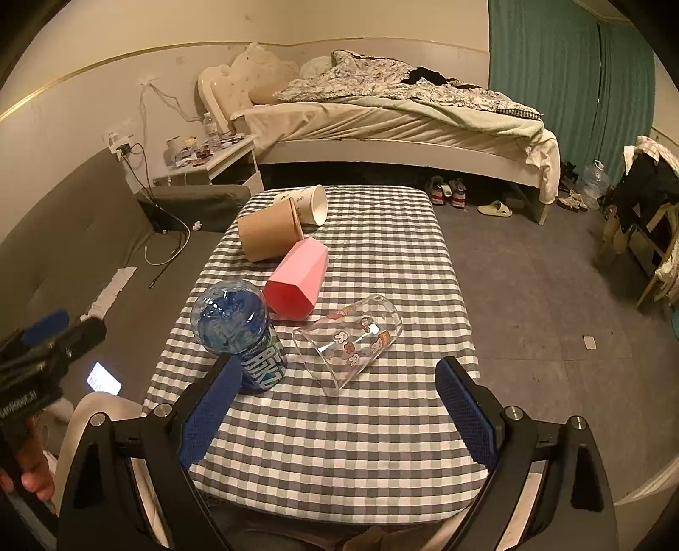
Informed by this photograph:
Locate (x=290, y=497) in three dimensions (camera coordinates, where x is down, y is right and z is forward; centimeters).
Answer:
(19.3, -4.4, 17.5)

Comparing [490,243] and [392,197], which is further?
[490,243]

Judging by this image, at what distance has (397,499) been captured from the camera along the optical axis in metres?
0.169

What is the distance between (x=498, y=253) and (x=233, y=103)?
175.2 centimetres

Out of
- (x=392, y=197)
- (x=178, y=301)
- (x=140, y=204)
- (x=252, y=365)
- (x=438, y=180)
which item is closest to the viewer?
(x=252, y=365)

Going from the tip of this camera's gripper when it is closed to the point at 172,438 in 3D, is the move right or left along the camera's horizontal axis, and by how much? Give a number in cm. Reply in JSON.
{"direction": "left", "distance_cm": 5.0}

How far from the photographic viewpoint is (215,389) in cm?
8.3

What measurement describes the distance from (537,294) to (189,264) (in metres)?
1.375

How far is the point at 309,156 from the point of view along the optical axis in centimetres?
133.9

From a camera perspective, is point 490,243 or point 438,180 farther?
point 438,180

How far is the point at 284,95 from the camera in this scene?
4.079 feet

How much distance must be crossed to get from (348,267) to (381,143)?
112.3 cm

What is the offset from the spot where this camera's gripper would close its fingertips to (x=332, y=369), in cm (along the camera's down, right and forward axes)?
(3.7, -0.7, 8.7)

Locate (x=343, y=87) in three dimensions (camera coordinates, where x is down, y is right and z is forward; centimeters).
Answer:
(-109.5, 2.4, 115.8)

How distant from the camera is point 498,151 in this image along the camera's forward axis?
3.507ft

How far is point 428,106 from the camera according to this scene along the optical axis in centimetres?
104.3

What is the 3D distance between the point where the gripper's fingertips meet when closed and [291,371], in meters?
0.161

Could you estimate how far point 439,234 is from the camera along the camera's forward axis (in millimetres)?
417

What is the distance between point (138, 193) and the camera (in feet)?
2.644

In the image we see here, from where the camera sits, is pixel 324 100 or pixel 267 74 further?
pixel 267 74

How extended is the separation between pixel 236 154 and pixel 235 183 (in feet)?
0.649

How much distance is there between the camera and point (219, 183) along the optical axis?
1.120 m

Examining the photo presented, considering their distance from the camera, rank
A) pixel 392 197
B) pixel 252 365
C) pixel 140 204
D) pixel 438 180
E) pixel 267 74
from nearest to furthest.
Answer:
1. pixel 252 365
2. pixel 392 197
3. pixel 140 204
4. pixel 438 180
5. pixel 267 74

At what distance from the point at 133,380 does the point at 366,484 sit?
0.594 metres

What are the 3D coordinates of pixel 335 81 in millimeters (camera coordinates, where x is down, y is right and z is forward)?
(-1231, -21, 1237)

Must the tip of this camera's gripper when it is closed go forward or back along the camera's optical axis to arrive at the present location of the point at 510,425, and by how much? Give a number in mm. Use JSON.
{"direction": "back", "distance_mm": 70}

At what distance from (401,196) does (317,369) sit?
0.396 metres
